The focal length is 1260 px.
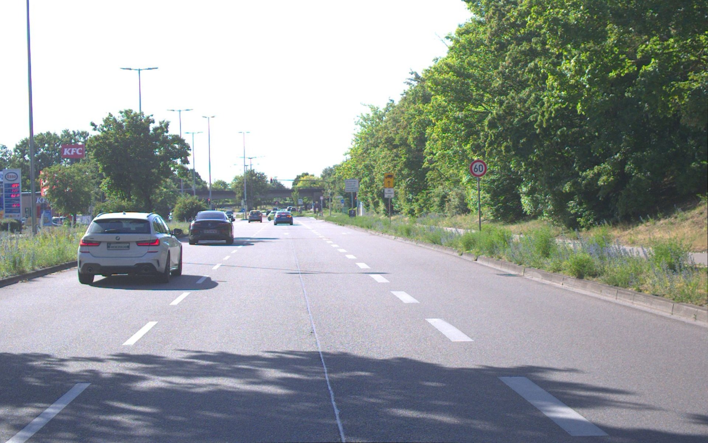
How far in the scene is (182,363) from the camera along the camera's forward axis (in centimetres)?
1244

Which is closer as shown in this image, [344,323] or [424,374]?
[424,374]

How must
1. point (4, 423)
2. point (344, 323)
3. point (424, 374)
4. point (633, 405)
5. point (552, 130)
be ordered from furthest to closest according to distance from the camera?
point (552, 130), point (344, 323), point (424, 374), point (633, 405), point (4, 423)

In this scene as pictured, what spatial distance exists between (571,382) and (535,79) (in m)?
39.1

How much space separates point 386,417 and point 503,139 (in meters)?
37.5

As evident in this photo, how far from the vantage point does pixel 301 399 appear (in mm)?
10113

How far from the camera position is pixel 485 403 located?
9.93 meters

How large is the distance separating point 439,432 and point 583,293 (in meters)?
14.2

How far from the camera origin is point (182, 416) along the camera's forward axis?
9300 millimetres

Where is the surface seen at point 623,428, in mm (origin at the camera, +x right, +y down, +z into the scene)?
(1884, 1457, 8768)

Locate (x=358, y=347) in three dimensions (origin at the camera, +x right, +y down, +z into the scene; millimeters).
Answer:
(71, 1408, 13712)

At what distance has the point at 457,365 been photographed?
12248 mm

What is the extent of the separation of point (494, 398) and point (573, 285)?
1486 cm

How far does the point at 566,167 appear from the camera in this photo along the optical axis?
47.5m

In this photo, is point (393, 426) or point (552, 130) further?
point (552, 130)

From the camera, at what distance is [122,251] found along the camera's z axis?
962 inches

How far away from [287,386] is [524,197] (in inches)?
2062

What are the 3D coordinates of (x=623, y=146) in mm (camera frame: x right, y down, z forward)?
(9258, -2374, 43032)

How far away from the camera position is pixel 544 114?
44.8m

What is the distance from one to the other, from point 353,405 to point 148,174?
5623 cm

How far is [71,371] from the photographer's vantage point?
1188 cm

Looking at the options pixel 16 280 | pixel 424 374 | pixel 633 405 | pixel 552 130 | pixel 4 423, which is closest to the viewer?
pixel 4 423

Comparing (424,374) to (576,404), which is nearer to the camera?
(576,404)
